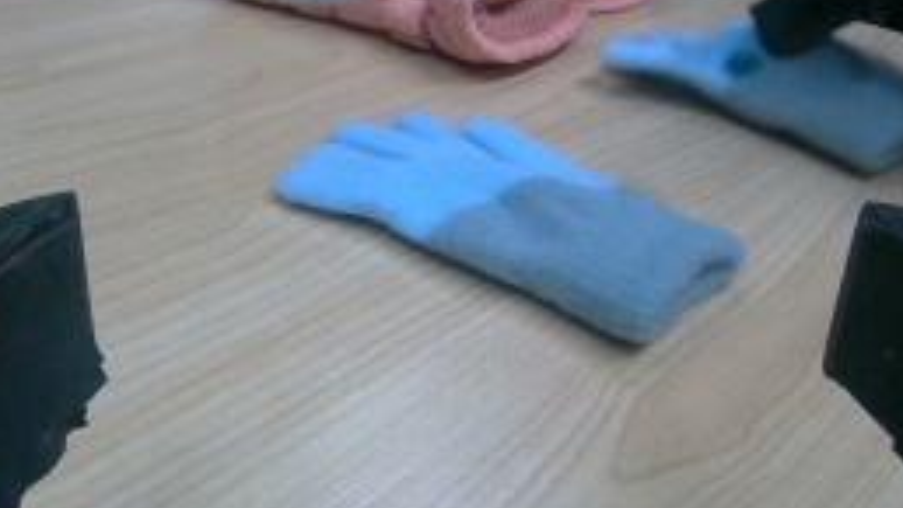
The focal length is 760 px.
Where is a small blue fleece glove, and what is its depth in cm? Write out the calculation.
Location: (474, 190)
Edge pixels: (335, 134), (712, 293)
Size in the image = sqrt((712 - 335)^2 + (293 - 134)^2) = 409 px
Actual size ≈ 13.0 cm
Depth = focal length * actual size / size in the image = 760 * 13.0 / 409 = 24.2 cm
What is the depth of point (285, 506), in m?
0.148
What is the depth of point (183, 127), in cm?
28.0
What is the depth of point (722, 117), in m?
0.308
